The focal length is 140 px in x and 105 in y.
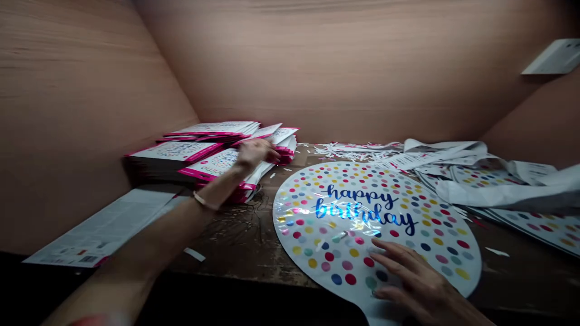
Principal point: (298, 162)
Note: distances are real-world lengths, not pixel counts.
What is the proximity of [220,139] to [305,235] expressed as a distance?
0.419m

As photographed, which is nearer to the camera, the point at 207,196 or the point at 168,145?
the point at 207,196

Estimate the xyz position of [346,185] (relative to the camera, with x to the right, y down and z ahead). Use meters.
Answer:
(0.142, 0.092, 0.426)

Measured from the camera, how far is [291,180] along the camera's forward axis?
1.469ft

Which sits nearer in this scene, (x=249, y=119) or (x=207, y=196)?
(x=207, y=196)

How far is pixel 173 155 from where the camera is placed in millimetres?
366

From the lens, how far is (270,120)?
62.6 cm

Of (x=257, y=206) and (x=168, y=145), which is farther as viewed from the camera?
(x=168, y=145)

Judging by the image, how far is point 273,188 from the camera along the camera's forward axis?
0.420 metres

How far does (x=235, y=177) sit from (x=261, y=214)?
165 millimetres

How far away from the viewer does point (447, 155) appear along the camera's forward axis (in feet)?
1.727

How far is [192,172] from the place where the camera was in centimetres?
33.7

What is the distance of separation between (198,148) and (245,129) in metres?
0.166

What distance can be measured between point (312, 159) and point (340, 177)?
14.8 cm

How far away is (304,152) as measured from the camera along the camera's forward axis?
60.4 cm

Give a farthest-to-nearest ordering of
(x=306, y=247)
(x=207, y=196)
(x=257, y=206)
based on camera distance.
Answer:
(x=257, y=206)
(x=306, y=247)
(x=207, y=196)

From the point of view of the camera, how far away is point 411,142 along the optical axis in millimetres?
581

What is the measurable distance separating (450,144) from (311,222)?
2.241 ft

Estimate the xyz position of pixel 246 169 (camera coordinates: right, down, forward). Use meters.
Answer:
(-0.094, 0.018, 0.258)

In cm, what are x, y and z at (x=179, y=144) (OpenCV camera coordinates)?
(-35.6, -6.9, 42.6)

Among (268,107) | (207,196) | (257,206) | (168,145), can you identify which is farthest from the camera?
(268,107)

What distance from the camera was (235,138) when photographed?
45.4 cm

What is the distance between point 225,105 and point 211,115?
0.320 ft
